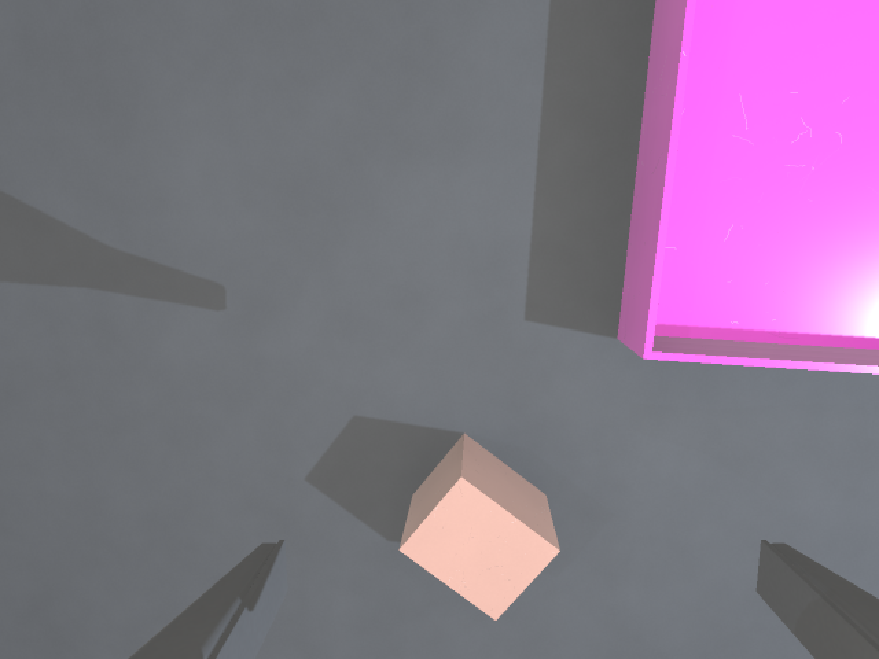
[request] What's the forward offset of the block from the fingertips along the tool axis? (in m)
[reply] approx. 0.099 m
[request] Give the lateral move that would center the gripper on the spot at pixel x=304, y=350. (in m)
[reply] left by 0.079 m
[request] distance left right from fingers to the tray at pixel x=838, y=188? (in m)
[reply] right by 0.140 m
[request] need to line the fingers up with the spot at pixel x=459, y=335, which way, left or right?
[reply] left
[request] left or right of the jaws: the spot at pixel x=194, y=4
[reply] left
[request] wrist cam: the spot at pixel x=459, y=335 above or below the jaws' center line, how far
(in m)
[reply] up by 0.019 m
[request] distance left right from fingers to the block? (in m)
[reply] left by 0.003 m
